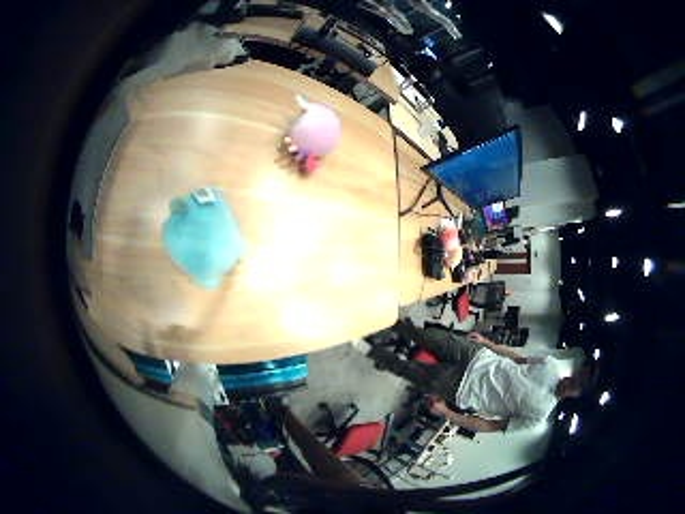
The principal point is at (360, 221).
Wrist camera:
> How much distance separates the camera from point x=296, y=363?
That's 34.7 centimeters.
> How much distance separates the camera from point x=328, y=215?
That's 36.2 centimeters.
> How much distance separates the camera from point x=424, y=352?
That's 105.6 centimeters.
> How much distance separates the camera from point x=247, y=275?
That's 24.7 centimeters.
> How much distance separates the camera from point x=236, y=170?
That's 24.4 centimeters.
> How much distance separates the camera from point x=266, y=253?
That's 27.2 centimeters.
